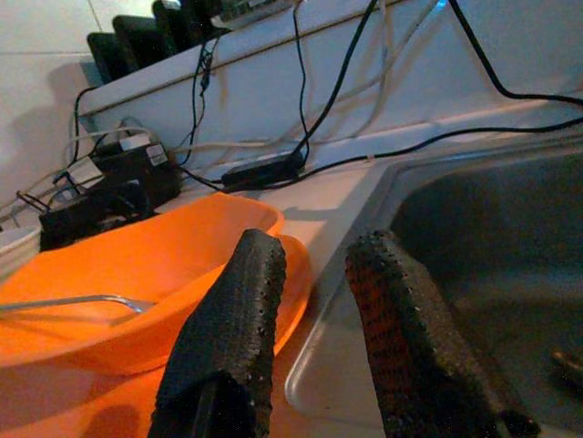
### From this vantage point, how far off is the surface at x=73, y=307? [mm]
259

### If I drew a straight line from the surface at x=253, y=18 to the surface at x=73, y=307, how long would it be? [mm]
451

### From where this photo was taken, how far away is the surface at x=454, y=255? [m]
0.438

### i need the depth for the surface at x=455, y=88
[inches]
19.3

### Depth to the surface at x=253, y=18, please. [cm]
52.2

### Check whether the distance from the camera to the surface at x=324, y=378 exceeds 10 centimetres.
Yes.

